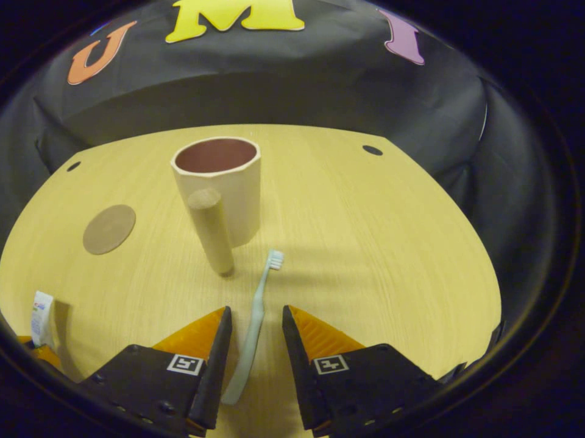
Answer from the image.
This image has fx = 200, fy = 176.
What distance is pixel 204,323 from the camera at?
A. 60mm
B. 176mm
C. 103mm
C. 103mm

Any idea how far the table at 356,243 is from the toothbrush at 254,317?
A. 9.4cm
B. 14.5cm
B. 14.5cm

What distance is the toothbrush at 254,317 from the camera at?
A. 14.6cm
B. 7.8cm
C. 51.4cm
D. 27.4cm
A. 14.6cm

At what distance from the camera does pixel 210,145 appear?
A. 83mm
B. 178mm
B. 178mm

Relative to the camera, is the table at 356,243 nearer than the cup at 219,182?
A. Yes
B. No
B. No

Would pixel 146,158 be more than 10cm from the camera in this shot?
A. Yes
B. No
A. Yes

